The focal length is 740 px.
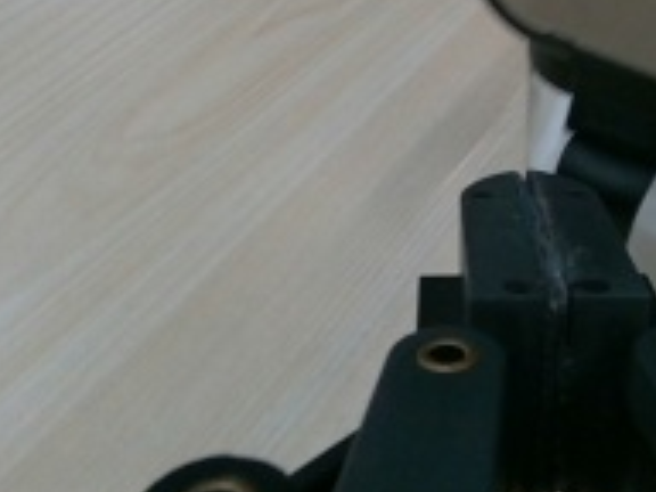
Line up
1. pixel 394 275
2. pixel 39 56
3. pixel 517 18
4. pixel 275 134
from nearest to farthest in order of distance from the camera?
pixel 517 18
pixel 394 275
pixel 275 134
pixel 39 56

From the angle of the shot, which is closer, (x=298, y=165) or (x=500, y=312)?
(x=500, y=312)

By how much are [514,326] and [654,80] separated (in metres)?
0.08

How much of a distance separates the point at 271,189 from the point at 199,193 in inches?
0.94

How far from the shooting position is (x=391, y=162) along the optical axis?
0.25 meters

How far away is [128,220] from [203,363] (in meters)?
0.06

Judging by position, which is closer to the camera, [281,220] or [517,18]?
[517,18]

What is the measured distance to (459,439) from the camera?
6.2 centimetres

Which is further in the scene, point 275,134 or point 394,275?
point 275,134

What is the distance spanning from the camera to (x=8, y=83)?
1.012ft

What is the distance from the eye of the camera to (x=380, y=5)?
306 mm

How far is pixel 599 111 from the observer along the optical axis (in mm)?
142

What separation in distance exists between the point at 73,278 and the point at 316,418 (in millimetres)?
92

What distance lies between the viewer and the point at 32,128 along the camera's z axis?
290mm

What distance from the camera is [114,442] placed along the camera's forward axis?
8.27 inches

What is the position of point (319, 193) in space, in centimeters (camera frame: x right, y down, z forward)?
(-0.2, -1.8, 24.9)

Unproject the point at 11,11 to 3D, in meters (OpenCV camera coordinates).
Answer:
(-0.134, -0.102, 0.340)

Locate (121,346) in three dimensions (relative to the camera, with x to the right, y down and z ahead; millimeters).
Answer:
(-57, 28, 227)

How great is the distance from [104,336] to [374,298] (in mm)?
78

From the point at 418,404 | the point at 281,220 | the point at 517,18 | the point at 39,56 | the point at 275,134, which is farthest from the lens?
the point at 39,56

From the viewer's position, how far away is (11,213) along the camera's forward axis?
0.27 metres

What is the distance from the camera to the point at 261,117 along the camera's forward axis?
275mm

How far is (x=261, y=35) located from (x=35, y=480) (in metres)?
0.18
